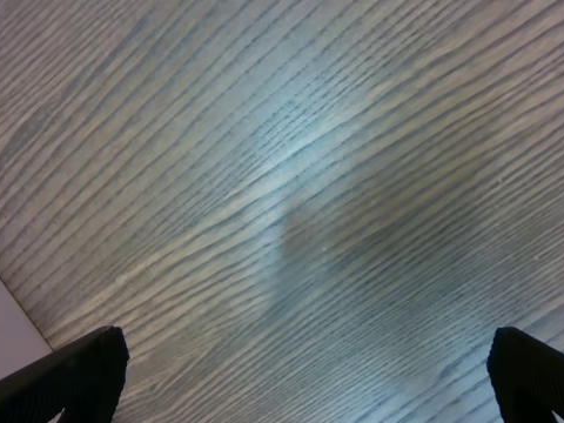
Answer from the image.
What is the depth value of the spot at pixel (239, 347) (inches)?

9.9

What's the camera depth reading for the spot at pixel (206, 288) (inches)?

9.9

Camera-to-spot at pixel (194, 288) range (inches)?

9.9

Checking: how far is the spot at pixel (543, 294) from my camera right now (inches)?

8.5

